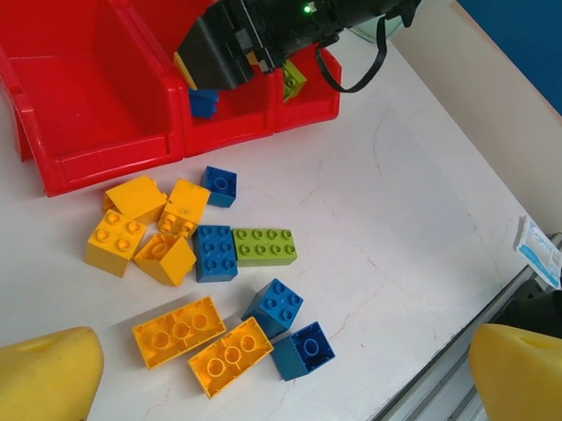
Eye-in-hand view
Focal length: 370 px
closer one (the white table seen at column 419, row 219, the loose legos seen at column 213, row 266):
the loose legos
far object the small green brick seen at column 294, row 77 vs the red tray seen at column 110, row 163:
the small green brick
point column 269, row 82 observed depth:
396 millimeters
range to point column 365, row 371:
352 millimeters
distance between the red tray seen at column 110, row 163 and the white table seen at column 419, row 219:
399 millimeters
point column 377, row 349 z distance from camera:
372 millimeters
